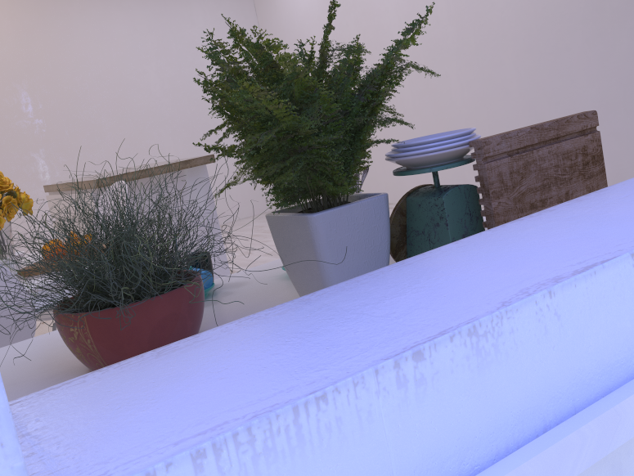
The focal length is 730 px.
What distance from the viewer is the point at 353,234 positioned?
3.86 ft

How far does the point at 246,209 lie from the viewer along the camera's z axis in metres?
7.88

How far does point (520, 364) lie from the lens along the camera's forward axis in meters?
0.45

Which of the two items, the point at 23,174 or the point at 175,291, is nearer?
the point at 175,291

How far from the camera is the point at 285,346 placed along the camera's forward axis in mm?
460

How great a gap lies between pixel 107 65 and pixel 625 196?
6923mm

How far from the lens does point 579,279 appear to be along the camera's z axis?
0.48 meters

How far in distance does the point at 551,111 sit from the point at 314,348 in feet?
16.1

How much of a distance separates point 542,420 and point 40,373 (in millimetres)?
958

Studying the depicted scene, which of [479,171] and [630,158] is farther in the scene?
[630,158]

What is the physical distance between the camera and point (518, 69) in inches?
202

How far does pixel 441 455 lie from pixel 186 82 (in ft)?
24.2

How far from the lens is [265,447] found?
0.36 metres

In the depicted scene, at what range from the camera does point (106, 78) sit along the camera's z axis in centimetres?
702

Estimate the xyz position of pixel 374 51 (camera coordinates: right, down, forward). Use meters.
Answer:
(0.51, -1.65, 6.39)

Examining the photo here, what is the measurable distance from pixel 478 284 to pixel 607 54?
4522 millimetres

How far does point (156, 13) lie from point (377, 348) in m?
7.41

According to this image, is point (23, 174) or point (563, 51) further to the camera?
point (23, 174)

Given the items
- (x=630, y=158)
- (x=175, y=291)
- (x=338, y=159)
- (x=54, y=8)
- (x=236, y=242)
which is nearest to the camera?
(x=175, y=291)

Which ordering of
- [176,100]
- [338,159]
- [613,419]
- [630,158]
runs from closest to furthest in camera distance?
[613,419] → [338,159] → [630,158] → [176,100]

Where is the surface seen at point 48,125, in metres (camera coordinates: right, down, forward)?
(-2.49, -1.05, 6.75)

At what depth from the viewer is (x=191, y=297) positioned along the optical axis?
3.73 feet

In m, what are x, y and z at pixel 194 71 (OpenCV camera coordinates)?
(-1.27, -1.73, 7.50)
